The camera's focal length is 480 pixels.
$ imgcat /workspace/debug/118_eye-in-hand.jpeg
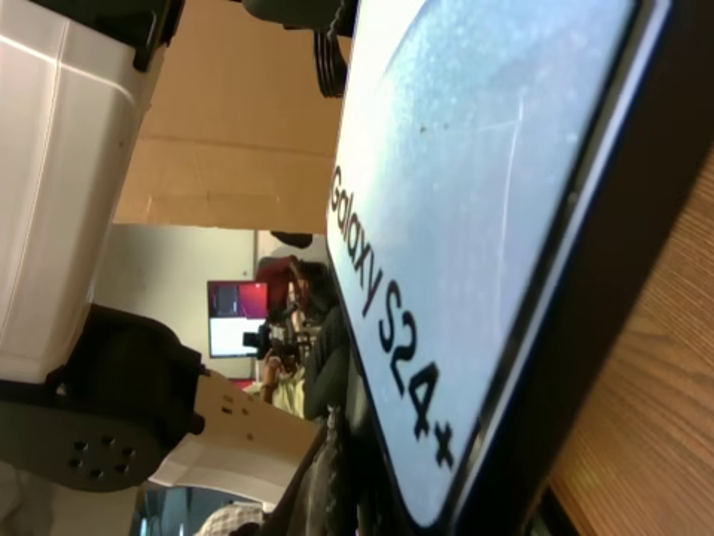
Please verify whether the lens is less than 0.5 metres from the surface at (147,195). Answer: no
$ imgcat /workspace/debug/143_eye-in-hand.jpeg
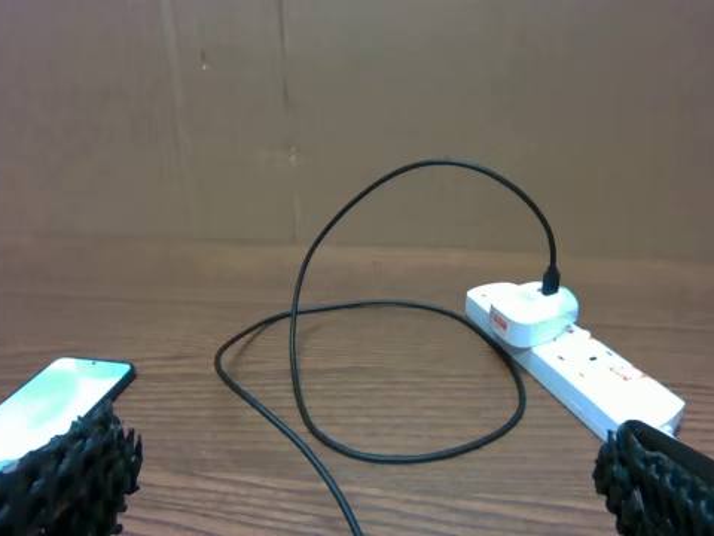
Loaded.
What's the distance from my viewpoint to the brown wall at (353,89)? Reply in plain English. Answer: The brown wall at (353,89) sits about 0.555 metres away.
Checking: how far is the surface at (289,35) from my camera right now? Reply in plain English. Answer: Its depth is about 0.541 metres.
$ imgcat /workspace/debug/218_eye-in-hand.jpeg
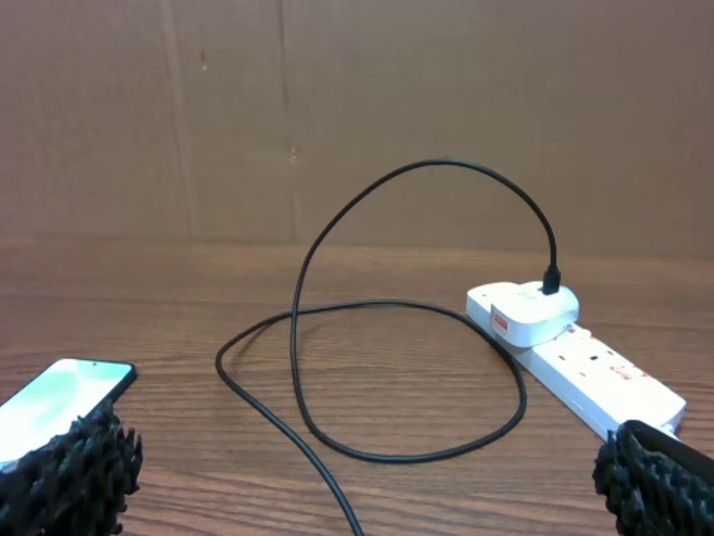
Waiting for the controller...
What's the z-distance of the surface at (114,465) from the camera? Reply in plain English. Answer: The depth is 0.088 metres.
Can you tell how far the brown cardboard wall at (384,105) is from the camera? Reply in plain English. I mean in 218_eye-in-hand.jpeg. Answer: Close to 0.556 metres.
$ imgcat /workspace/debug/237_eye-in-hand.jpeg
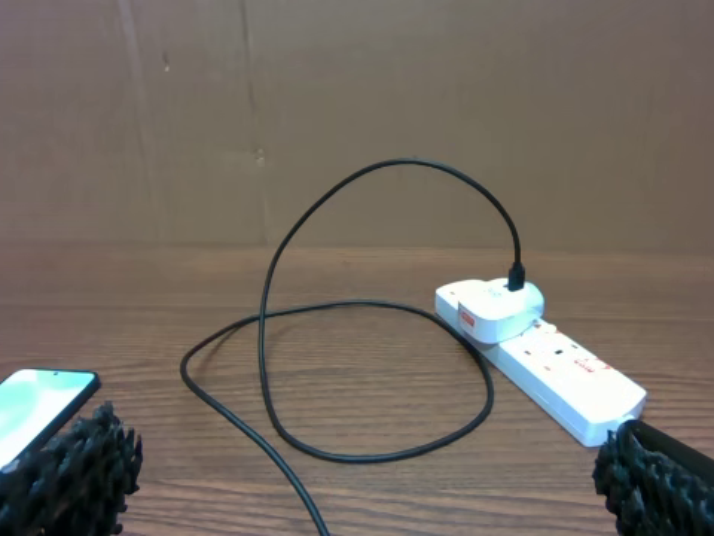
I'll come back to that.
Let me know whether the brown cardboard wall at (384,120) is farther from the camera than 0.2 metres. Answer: yes
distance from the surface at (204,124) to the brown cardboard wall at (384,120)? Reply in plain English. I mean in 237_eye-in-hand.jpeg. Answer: About 0.216 metres apart.
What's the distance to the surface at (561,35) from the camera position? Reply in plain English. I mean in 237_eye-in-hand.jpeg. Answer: That's 0.504 metres.
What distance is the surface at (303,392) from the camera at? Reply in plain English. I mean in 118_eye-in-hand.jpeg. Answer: 1.998 metres, roughly.
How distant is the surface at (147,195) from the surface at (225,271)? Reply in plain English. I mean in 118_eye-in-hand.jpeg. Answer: It's about 2.716 metres.
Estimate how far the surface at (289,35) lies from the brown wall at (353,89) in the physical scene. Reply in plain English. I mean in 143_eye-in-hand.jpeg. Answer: It comes to 0.092 metres.
